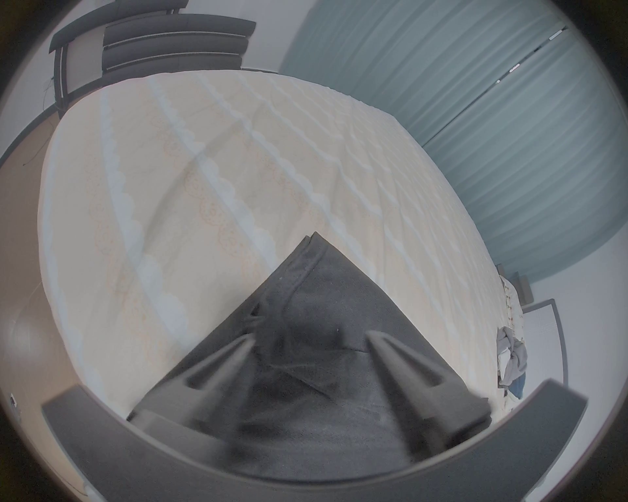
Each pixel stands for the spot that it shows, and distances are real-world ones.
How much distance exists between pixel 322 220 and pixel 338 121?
0.972 feet

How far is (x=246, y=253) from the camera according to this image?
115 millimetres

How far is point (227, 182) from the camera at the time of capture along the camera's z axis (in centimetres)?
12.9

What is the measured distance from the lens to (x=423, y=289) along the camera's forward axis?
0.691ft

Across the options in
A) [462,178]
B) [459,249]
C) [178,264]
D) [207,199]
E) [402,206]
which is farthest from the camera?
[462,178]

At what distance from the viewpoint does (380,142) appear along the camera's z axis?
384 millimetres

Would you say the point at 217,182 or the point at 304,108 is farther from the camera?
the point at 304,108

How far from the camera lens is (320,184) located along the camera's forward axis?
185 mm

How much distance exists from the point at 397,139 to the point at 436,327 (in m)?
0.646

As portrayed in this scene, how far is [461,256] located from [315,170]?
44.6 cm

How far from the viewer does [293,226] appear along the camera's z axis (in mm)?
145

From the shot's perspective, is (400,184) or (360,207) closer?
(360,207)

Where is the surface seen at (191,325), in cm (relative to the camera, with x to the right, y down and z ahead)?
(-7.1, 4.3, 8.1)

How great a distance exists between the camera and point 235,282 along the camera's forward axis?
10.4 cm

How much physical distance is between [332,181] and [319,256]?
0.353ft

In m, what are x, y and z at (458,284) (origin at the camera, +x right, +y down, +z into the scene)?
(0.307, 0.071, 0.289)

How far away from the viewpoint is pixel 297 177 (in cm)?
17.2

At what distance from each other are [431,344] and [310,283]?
19.2cm

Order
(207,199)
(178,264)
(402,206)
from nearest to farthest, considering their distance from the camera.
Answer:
(178,264)
(207,199)
(402,206)

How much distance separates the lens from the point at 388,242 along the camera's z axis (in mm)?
206

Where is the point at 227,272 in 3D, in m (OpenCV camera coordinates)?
(-0.056, 0.014, 0.104)

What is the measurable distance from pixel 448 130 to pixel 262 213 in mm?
1551

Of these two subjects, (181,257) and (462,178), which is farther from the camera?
(462,178)
